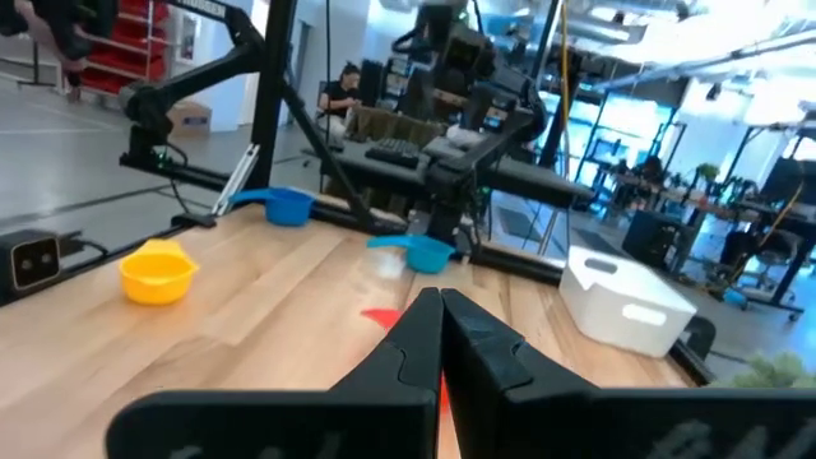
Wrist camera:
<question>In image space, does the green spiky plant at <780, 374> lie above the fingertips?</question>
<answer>No.</answer>
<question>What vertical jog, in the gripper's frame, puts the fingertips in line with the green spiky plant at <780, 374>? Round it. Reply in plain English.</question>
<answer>About 0.16m down.</answer>
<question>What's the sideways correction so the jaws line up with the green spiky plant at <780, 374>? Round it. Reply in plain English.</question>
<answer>About 0.28m to the right, I think.</answer>
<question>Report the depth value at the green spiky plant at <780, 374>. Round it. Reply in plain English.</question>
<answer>About 0.31m.</answer>
